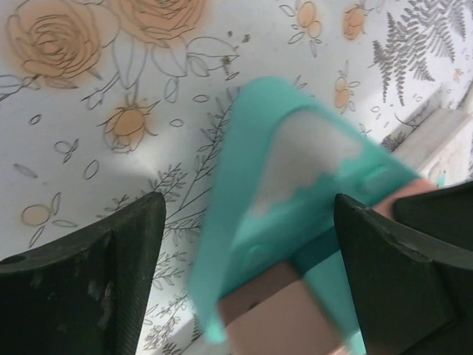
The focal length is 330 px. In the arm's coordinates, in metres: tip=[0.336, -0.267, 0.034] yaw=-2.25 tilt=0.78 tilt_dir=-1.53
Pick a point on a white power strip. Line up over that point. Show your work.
White power strip: at (435, 149)
Where the gripper would land: (247, 199)
Offset right in the picture ≈ 0.180 m
Offset up in the picture ≈ -0.016 m, after correcting for the viewing angle (in raw pixels, the point is above the landing spot)
Picture right, in the arm's axes = (cos(yaw), sin(yaw)) = (cos(-2.25), sin(-2.25)) = (-0.628, -0.778)
Picture up, in the arm's axes = (-sin(yaw), cos(yaw)) = (0.778, -0.628)
Move = offset right · picture right + offset up · picture up = 0.180 · (-0.628, -0.778) + (-0.016) · (0.778, -0.628) = (-0.125, -0.130) m
New position = tip + move = (0.336, -0.267) + (-0.125, -0.130) = (0.211, -0.397) m
Length of the move = √((-0.125)² + (-0.130)²) = 0.180 m
Lined up to begin with (within 0.02 m)? 0.180 ≥ 0.02, so no
